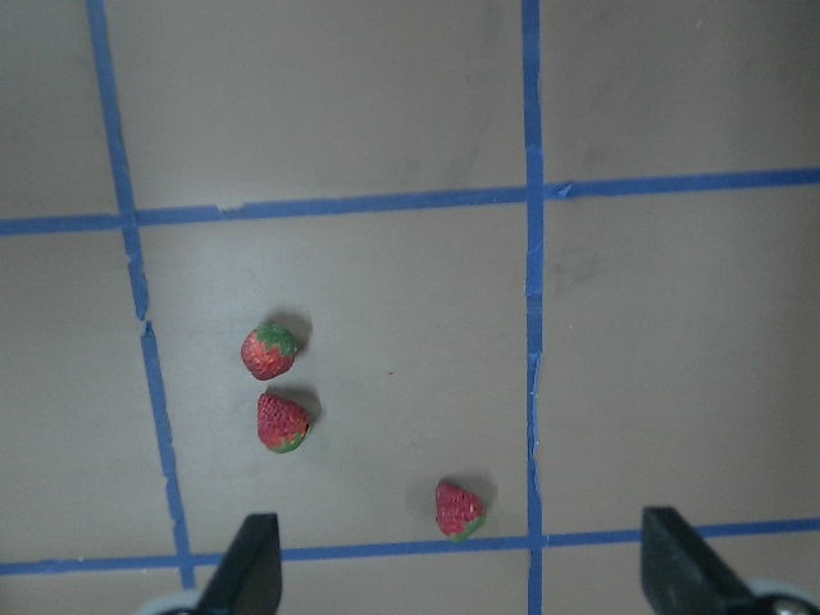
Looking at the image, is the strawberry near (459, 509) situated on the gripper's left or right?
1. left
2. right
2
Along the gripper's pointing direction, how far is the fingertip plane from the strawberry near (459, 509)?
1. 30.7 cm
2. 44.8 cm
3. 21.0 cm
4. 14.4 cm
3
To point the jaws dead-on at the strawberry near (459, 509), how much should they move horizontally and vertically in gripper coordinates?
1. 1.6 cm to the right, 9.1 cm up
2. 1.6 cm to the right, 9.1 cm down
2
